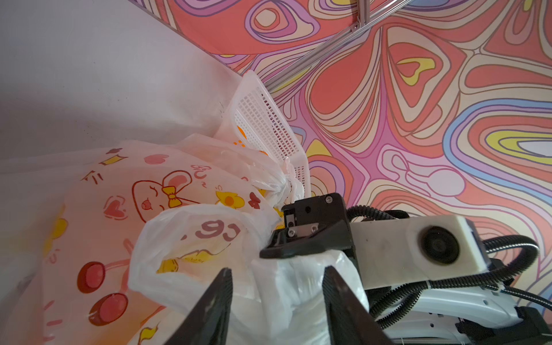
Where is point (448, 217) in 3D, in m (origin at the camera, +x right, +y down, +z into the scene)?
(0.110, 0.029, 0.124)

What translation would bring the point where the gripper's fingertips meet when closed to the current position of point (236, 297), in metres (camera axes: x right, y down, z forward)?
(-0.027, 0.028, 0.031)

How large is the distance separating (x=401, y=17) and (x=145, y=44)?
0.792 metres

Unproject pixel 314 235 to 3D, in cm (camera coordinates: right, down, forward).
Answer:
(2.7, 4.4, 13.9)

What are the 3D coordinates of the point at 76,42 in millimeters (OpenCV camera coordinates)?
(-285, -168, 273)

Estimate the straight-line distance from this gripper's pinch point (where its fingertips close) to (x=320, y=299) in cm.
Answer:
4.4

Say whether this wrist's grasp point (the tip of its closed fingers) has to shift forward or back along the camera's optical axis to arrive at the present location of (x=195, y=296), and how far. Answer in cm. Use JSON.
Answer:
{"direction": "forward", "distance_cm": 2.4}

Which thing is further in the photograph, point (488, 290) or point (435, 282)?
point (488, 290)

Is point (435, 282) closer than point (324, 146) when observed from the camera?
Yes

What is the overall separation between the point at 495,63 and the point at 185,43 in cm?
87.1

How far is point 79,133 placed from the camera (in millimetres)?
240

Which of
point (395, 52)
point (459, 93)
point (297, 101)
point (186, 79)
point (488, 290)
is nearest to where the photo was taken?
point (488, 290)

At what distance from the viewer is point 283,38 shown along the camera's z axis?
665 millimetres

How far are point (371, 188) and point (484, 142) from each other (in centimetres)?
33.0

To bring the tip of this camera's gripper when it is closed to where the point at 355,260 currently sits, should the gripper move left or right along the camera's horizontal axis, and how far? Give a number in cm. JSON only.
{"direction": "right", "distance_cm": 5.8}

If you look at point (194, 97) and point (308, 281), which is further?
point (194, 97)

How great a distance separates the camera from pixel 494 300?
0.899 ft

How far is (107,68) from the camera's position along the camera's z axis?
0.298 m

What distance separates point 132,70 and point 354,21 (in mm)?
728

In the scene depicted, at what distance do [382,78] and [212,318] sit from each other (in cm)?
81.9

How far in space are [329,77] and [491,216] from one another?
26.22 inches

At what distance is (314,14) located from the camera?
2.038ft

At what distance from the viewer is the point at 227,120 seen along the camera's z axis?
0.398m

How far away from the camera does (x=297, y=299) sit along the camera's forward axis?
120 millimetres

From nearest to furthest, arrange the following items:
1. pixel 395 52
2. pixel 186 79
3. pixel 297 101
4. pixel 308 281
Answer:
1. pixel 308 281
2. pixel 186 79
3. pixel 395 52
4. pixel 297 101

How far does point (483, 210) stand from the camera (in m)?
0.567

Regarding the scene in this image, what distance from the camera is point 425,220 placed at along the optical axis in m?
0.132
